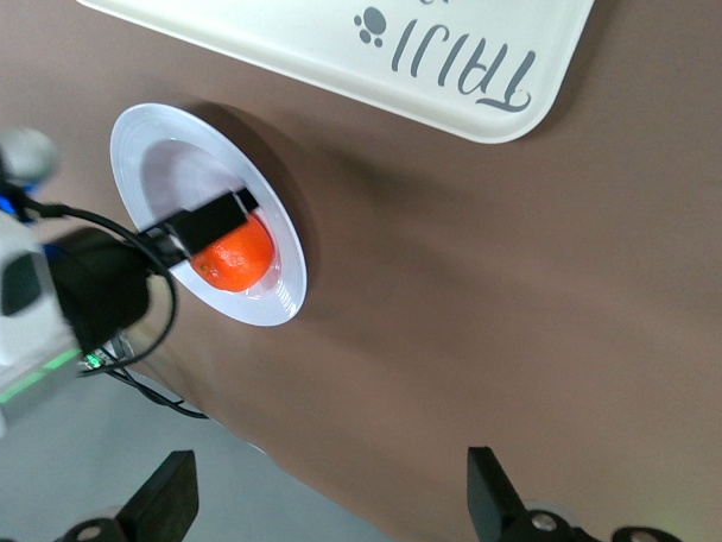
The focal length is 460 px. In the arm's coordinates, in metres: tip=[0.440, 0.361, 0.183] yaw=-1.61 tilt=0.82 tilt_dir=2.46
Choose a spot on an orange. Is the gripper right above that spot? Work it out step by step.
Orange: at (236, 256)
Where the gripper would land: (507, 209)
Error right in the picture ≈ -0.194 m
Error up in the picture ≈ -0.082 m
Picture right, in the arm's axes = (cos(yaw), sin(yaw)) = (cos(-1.61), sin(-1.61)) = (-0.039, -0.999)
Picture up, in the arm's axes = (-sin(yaw), cos(yaw)) = (0.999, -0.039)
Move = error right · picture right + error up · picture up = -0.194 · (-0.039, -0.999) + (-0.082) · (0.999, -0.039) = (-0.074, 0.197) m
New position = tip + move = (0.440, 0.361) + (-0.074, 0.197) = (0.366, 0.558) m
Length of the move = √((-0.074)² + 0.197²) = 0.210 m
Lined up (within 0.02 m)? 0.210 ≥ 0.02, so no
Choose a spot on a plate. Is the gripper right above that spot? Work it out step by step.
Plate: at (141, 131)
Where the gripper would land: (507, 209)
Error right in the picture ≈ -0.288 m
Error up in the picture ≈ 0.000 m
Picture right, in the arm's axes = (cos(yaw), sin(yaw)) = (cos(-1.61), sin(-1.61)) = (-0.039, -0.999)
Picture up, in the arm's axes = (-sin(yaw), cos(yaw)) = (0.999, -0.039)
Move = error right · picture right + error up · picture up = -0.288 · (-0.039, -0.999) + 0.000 · (0.999, -0.039) = (0.011, 0.288) m
New position = tip + move = (0.440, 0.361) + (0.011, 0.288) = (0.451, 0.649) m
Length of the move = √(0.011² + 0.288²) = 0.288 m
Lined up (within 0.02 m)? 0.288 ≥ 0.02, so no
